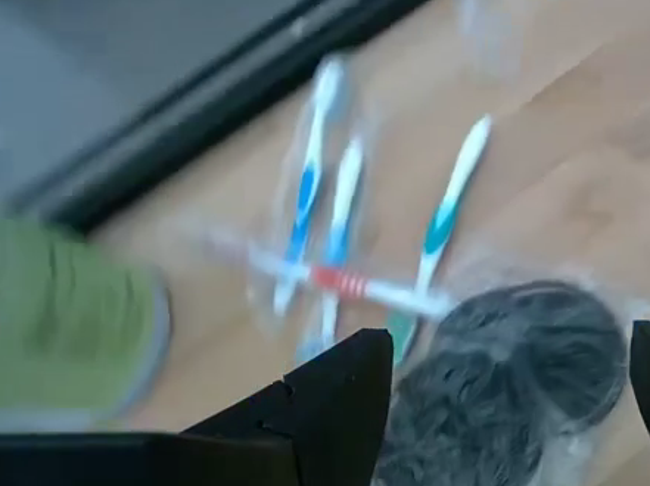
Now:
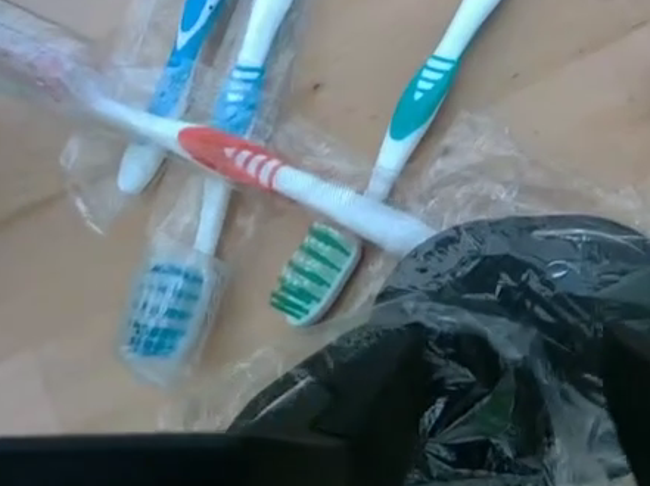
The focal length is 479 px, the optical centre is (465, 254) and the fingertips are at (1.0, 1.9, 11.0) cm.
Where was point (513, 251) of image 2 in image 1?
[502, 307]
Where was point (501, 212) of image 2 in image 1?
[495, 286]
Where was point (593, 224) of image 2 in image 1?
[547, 286]
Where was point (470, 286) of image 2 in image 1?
[482, 332]
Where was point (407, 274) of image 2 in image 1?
[446, 329]
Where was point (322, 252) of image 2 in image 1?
[396, 326]
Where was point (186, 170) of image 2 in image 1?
[312, 291]
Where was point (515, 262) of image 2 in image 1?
[505, 315]
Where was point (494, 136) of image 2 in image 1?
[485, 243]
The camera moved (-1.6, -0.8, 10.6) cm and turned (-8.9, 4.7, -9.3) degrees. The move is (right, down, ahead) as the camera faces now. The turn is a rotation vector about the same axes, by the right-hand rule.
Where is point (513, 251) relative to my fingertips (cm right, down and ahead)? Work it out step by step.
Match in image 1: (502, 307)
Lens distortion: small
Without the rotation = (502, 307) rotated by (8.9, -4.7, 9.3) degrees = (460, 235)
Shift in x = 460 - 513 = -53 px
Pixels from centre = 460 - 465 = -5 px
Depth = (focal length * move right - pixels from centre * move ahead) / shift = (479 * (-1.6) - (-5) * 10.6) / (-53) = (-766.4 - (-53)) / (-53) = -713.4 / (-53) = 13.5 cm
Right of the camera = (x - centre x) * depth / focal length = (513 - 465) * 13.5 / 479 = 1.4 cm
Down from the camera = (y - centre y) * depth / focal length = (251 - 254) * 13.5 / 479 = -0.1 cm
From the fingertips = (right, down, depth) - fingertips = (1.4, -0.1, 13.5) - (1.0, 1.9, 11.0) = (0.4, -2.0, 2.5) cm
Between the fingers? no
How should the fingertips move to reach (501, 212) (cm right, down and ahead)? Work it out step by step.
Match in image 1: (495, 286)
Lens distortion: small
Without the rotation = (495, 286) rotated by (8.9, -4.7, 9.3) degrees = (456, 213)
Shift in x = 456 - 501 = -45 px
Pixels from centre = 456 - 465 = -9 px
Depth = (focal length * move right - pixels from centre * move ahead) / shift = (479 * (-1.6) - (-9) * 10.6) / (-45) = (-766.4 - (-95.4)) / (-45) = -671 / (-45) = 14.9 cm
Right of the camera = (x - centre x) * depth / focal length = (501 - 465) * 14.9 / 479 = 1.1 cm
Down from the camera = (y - centre y) * depth / focal length = (212 - 254) * 14.9 / 479 = -1.3 cm
From the fingertips = (right, down, depth) - fingertips = (1.1, -1.3, 14.9) - (1.0, 1.9, 11.0) = (0.1, -3.2, 3.9) cm
Between the fingers? no
